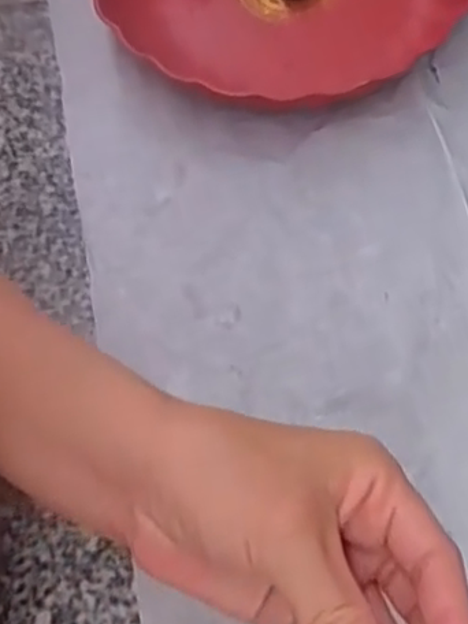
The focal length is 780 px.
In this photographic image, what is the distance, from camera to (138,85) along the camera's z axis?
1.598ft

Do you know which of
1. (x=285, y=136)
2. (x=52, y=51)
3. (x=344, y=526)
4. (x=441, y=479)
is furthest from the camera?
(x=52, y=51)

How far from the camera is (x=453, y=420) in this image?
393mm

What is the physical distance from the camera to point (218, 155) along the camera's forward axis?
461 mm

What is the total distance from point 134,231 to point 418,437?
0.190m

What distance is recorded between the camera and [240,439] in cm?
26.6

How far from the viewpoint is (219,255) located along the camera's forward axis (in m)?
0.437

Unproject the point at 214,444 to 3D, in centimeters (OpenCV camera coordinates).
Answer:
(-0.5, 4.0, 26.4)

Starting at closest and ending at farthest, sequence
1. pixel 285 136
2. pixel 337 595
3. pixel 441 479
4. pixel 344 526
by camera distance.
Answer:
pixel 337 595 → pixel 344 526 → pixel 441 479 → pixel 285 136

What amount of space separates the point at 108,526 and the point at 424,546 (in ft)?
0.348

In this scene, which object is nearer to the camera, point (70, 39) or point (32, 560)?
point (32, 560)

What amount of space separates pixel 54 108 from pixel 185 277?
0.147m

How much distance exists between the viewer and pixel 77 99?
0.488 m

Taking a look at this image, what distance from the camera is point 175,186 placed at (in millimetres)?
458

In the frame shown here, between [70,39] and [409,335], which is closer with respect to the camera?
[409,335]

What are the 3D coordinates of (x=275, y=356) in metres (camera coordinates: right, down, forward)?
(0.022, 0.021, 0.415)

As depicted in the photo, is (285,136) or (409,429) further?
(285,136)

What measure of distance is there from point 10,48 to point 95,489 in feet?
1.087

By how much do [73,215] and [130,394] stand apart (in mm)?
198

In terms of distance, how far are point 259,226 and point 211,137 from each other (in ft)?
0.221

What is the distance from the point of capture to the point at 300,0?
49.1 centimetres

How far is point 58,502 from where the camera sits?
29.9cm

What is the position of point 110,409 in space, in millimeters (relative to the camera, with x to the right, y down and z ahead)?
(-41, 31, 284)
